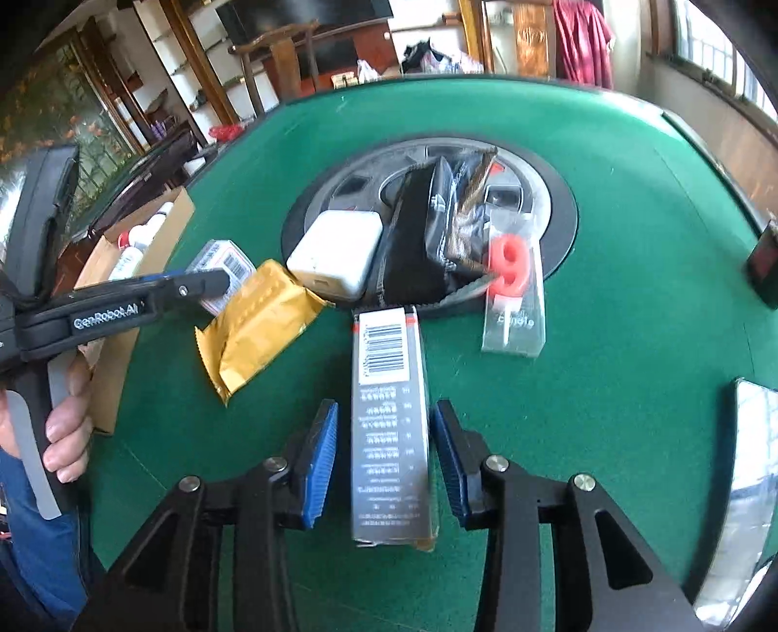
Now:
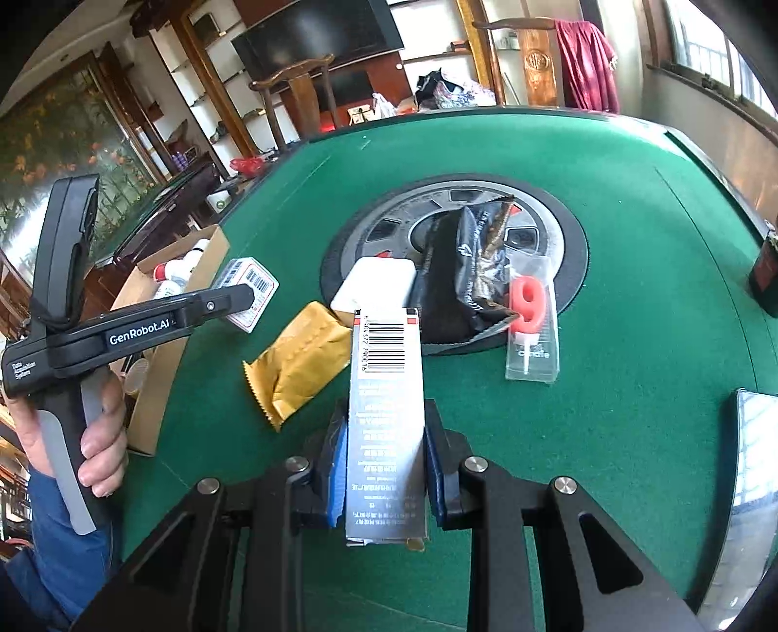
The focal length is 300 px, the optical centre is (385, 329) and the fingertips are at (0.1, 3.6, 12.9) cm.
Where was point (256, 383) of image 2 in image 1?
[206, 351]
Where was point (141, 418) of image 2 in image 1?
[99, 393]
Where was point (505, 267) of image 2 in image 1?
[484, 224]
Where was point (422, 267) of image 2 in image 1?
[390, 221]
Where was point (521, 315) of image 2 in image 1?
[501, 276]
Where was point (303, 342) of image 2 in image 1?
[254, 303]
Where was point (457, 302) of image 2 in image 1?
[427, 259]
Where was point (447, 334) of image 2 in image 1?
[413, 294]
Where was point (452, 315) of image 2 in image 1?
[421, 273]
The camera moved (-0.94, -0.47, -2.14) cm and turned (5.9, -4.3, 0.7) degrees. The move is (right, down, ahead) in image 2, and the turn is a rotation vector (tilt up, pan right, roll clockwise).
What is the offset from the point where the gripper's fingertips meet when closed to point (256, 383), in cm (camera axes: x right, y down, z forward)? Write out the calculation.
In image 1: (206, 351)
Lens distortion: too large to triangulate
Estimated depth ~ 18.3 cm
Right of the camera ~ -8.5 cm
Down from the camera ~ 3.6 cm
From the fingertips = (right, down, depth) - fingertips = (-8.5, 3.6, 18.3) - (0.1, 3.6, 12.9) = (-8.6, 0.0, 5.4) cm
Between the fingers? no
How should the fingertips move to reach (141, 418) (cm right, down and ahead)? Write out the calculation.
In image 1: (99, 393)
Lens distortion: too large to triangulate
Estimated depth ~ 19.2 cm
Right of the camera ~ -21.7 cm
Down from the camera ~ 7.9 cm
From the fingertips = (right, down, depth) - fingertips = (-21.7, 7.9, 19.2) - (0.1, 3.6, 12.9) = (-21.8, 4.3, 6.3) cm
Between the fingers? no
